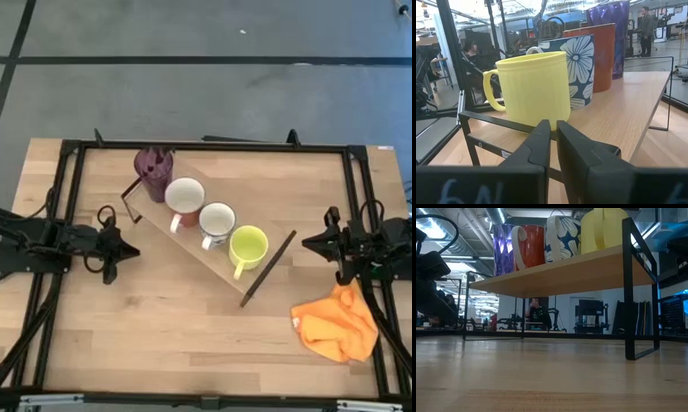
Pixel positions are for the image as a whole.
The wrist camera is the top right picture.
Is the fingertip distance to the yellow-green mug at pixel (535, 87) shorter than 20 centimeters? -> yes
